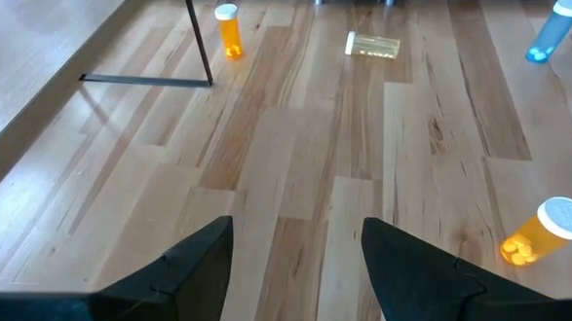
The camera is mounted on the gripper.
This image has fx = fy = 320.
* **the yellowish bottle at column 555, row 228 distance from fingertips (centimeters):** 17.8
